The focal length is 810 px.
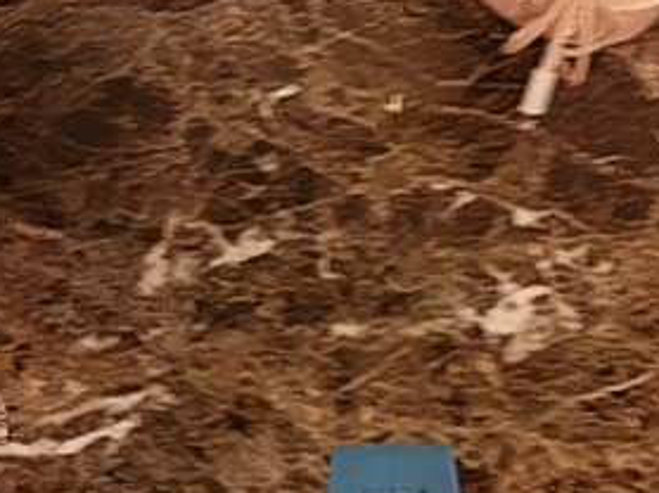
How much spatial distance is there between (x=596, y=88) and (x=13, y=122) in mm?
210

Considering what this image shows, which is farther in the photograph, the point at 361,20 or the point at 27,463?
the point at 361,20

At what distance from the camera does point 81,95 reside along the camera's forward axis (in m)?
0.266

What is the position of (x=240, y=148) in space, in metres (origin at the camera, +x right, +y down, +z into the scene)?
(-0.029, -0.032, 0.267)

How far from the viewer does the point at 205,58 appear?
10.79 inches

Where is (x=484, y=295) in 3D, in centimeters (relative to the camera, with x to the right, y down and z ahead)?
(5.1, 1.6, 26.4)

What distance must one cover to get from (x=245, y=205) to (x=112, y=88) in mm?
62

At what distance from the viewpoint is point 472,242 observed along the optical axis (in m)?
0.268

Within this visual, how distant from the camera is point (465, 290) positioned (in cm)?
26.4

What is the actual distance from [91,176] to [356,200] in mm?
88

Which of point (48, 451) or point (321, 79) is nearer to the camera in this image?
point (48, 451)

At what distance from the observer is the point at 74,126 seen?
0.262 metres

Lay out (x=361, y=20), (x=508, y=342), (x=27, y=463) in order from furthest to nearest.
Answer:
(x=361, y=20), (x=508, y=342), (x=27, y=463)

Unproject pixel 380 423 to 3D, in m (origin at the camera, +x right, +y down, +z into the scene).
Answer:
(0.016, 0.055, 0.250)

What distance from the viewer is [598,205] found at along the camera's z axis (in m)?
0.277

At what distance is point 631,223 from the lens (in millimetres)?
277

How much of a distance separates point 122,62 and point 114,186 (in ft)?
0.147

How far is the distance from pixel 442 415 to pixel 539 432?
33mm

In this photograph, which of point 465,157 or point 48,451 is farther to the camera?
point 465,157

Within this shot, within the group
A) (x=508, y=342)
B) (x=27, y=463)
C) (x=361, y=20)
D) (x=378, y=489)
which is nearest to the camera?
(x=378, y=489)

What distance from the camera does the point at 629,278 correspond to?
0.892 ft

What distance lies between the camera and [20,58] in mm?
267

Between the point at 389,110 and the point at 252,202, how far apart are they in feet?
0.190
